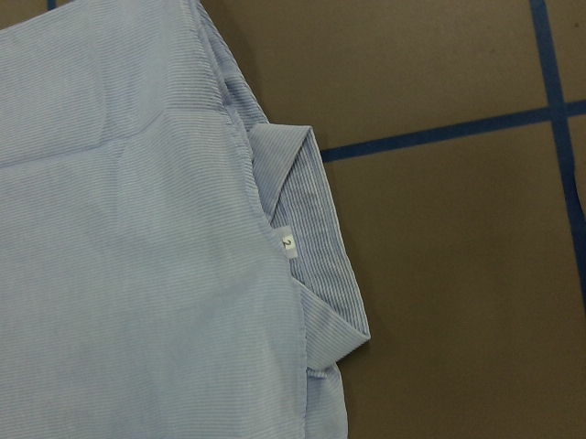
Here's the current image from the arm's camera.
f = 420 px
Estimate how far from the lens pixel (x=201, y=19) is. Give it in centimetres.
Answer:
34.4 centimetres
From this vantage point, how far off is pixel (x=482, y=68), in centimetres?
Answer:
30.0 centimetres
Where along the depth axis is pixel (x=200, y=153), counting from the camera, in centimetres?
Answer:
32.5 centimetres
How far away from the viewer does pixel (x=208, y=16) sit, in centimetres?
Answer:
34.8 centimetres
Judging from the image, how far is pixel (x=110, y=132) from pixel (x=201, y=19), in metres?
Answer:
0.122 metres
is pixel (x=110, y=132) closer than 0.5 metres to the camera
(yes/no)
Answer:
yes
